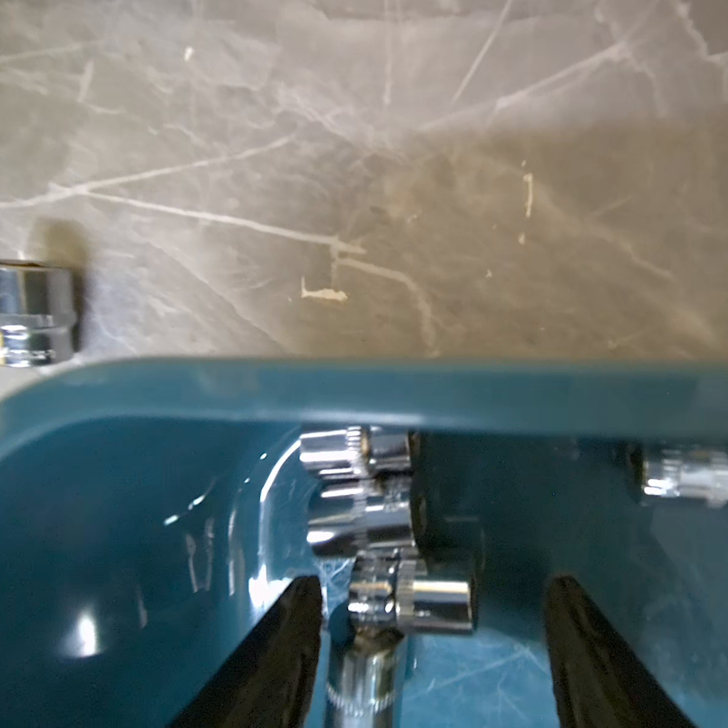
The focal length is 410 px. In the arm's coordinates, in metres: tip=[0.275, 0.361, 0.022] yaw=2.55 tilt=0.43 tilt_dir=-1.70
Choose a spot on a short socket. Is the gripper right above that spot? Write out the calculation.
Short socket: at (414, 604)
Where the gripper would land: (423, 598)
Error right in the image ≈ -0.001 m
Error up in the image ≈ 0.002 m
Image right, in the arm's axes = (cos(yaw), sin(yaw)) = (cos(2.55), sin(2.55)) = (-0.830, 0.558)
Image up, in the arm's axes = (-sin(yaw), cos(yaw)) = (-0.558, -0.830)
Move = error right · image right + error up · image up = -0.001 · (-0.830, 0.558) + 0.002 · (-0.558, -0.830) = (0.000, -0.002) m
New position = tip + move = (0.275, 0.361) + (0.000, -0.002) = (0.275, 0.359) m
Distance to move = √(0.000² + (-0.002)²) = 0.002 m
Lined up (within 0.02 m)? 0.002 < 0.02, so yes
